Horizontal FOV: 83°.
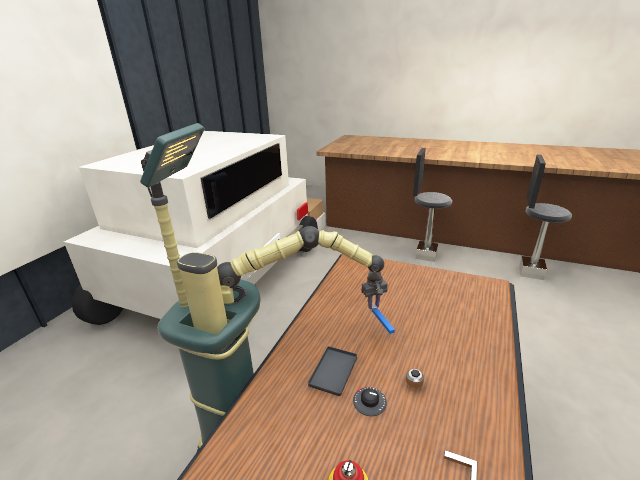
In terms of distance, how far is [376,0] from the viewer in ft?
14.97

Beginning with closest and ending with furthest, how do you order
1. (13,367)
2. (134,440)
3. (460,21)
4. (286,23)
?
(134,440)
(13,367)
(460,21)
(286,23)

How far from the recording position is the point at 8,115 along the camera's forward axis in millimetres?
2548

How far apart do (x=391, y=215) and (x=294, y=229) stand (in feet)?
3.98

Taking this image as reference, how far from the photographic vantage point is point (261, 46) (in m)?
5.37

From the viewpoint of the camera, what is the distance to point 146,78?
142.98 inches

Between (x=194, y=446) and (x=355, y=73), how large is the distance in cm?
475.9

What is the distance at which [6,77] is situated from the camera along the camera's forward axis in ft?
8.22

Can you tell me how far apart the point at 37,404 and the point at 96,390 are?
348mm

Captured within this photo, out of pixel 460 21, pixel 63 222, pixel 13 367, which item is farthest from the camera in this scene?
pixel 460 21

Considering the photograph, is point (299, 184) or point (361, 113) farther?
point (361, 113)

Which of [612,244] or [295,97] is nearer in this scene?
[612,244]

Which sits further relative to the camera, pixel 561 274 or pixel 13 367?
pixel 561 274

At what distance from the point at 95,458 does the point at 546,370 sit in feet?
9.40

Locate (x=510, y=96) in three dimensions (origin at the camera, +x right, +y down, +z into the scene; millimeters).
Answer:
(2354, -1773, 4458)

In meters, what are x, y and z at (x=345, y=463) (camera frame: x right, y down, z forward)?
(0.076, 0.662, 1.069)

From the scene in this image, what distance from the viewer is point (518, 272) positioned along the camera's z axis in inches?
139.89

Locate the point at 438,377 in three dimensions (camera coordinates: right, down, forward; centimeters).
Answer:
(47.9, 55.5, 145.7)

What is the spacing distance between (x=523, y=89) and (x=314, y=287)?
352.6cm

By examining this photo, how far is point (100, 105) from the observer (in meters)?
3.15

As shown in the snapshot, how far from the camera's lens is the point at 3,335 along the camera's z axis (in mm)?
2799

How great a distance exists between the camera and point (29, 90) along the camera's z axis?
264.3 cm

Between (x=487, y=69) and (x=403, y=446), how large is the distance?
181.63 inches
